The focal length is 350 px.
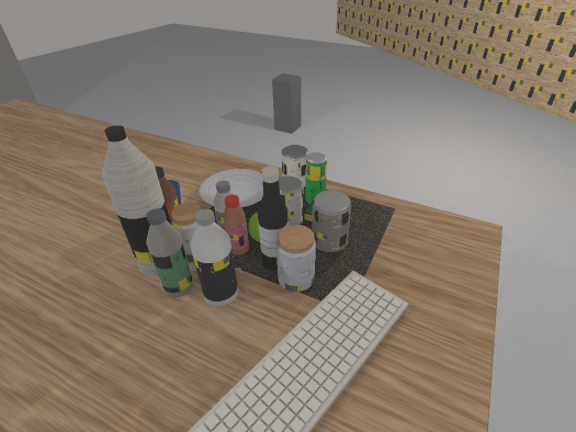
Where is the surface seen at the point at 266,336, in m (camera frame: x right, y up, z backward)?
(-0.038, -0.216, -0.640)

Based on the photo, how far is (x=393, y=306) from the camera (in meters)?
0.658

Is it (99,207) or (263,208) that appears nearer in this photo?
(263,208)

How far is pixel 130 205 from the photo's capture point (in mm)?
647

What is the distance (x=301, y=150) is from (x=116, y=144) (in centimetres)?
47.7

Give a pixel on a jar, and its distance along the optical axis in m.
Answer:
[295, 258], 0.648 m

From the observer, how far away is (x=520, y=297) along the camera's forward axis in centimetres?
141.5

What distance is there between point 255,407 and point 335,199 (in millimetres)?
421

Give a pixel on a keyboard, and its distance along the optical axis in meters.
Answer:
(291, 385), 0.549 meters

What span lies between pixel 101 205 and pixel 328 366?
737mm

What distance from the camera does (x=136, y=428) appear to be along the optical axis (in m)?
0.529

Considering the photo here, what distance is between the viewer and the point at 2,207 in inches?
38.07

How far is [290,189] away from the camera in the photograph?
80.8 centimetres

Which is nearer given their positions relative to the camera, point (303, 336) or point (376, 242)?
point (303, 336)

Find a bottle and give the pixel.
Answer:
(133, 192)

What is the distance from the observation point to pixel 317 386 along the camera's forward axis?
0.546 m

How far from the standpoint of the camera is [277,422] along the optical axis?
508 mm

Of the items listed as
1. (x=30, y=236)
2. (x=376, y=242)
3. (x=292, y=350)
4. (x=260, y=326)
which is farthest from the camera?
(x=30, y=236)

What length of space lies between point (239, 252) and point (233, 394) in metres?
0.318

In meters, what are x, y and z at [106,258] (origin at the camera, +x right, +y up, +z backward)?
(-0.400, -0.094, -0.808)
